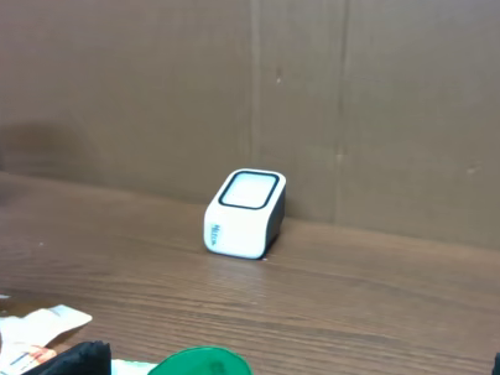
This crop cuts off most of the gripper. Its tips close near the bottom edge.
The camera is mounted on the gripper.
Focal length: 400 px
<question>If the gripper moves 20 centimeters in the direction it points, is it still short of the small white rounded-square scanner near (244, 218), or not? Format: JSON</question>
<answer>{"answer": true}</answer>
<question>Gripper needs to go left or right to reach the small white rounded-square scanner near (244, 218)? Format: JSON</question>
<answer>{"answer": "left"}</answer>
